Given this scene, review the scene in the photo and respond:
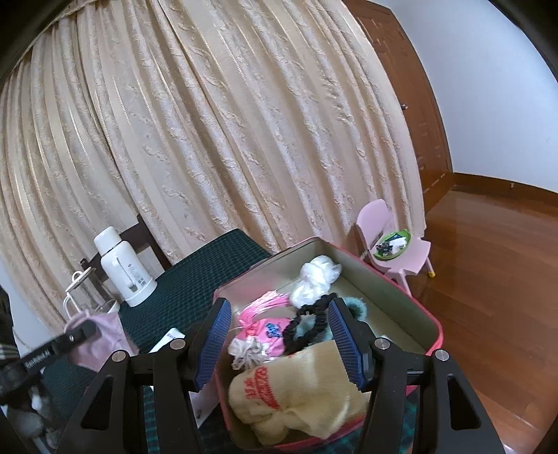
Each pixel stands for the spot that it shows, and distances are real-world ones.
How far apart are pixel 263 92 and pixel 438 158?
172.7 centimetres

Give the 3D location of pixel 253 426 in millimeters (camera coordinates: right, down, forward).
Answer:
(-22, 151, 132)

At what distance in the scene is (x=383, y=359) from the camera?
65 millimetres

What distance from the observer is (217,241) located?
0.698 m

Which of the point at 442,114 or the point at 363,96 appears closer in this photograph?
the point at 363,96

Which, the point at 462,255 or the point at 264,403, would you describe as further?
the point at 462,255

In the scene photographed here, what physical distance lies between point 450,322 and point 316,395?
1.069 m

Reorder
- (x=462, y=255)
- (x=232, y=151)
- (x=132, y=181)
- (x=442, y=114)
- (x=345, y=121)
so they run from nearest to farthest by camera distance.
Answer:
1. (x=132, y=181)
2. (x=232, y=151)
3. (x=345, y=121)
4. (x=462, y=255)
5. (x=442, y=114)

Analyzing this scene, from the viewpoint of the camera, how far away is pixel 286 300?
1.006ft

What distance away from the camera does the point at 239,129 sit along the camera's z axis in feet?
2.396

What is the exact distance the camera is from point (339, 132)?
906 millimetres

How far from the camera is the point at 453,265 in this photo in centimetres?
100.0

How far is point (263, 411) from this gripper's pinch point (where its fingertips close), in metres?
0.092

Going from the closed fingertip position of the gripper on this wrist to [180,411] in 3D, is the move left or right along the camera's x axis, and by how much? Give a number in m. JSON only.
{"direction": "left", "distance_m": 0.030}

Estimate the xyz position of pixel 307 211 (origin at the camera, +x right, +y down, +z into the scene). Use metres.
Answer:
(0.114, -0.140, 0.885)

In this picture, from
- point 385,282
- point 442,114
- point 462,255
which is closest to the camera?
point 385,282

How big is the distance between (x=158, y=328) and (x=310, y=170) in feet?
2.744

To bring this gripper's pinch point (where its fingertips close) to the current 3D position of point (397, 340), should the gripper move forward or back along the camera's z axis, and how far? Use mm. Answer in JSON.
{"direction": "forward", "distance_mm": 50}

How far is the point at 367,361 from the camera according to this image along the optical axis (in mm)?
66

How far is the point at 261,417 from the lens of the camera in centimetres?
12.9

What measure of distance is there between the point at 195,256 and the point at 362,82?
1164 millimetres

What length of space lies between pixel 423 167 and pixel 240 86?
1492mm

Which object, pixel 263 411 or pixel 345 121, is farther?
pixel 345 121

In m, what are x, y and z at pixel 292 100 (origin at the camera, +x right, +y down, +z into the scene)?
(0.053, -0.619, 0.768)

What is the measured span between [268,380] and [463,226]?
1.787 m

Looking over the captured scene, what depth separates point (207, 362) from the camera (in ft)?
0.245

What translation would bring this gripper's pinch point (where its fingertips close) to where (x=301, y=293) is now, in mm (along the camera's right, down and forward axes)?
(27, 24, 137)
